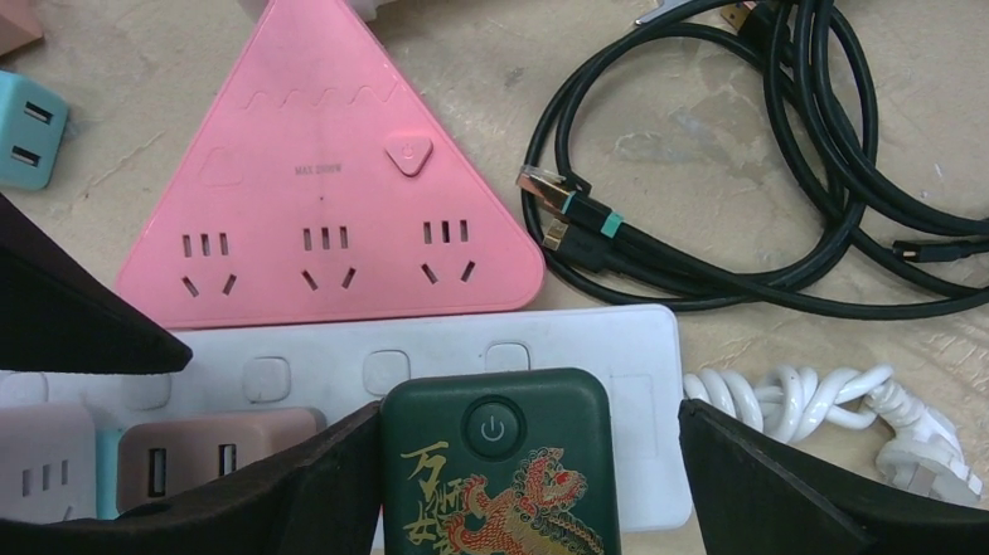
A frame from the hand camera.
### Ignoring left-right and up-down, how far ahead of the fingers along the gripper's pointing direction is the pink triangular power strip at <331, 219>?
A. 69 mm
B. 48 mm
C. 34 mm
A. 69 mm

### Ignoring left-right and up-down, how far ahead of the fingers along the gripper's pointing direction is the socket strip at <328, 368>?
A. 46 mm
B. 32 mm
B. 32 mm

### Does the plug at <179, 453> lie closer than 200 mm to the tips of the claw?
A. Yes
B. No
A. Yes

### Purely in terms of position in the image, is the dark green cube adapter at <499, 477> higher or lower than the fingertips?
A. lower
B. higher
A. lower

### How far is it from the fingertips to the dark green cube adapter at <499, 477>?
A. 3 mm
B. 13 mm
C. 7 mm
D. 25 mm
D. 25 mm

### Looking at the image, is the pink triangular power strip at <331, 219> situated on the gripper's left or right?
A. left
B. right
A. left

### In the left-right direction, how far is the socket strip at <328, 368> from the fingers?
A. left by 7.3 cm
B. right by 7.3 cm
A. left by 7.3 cm

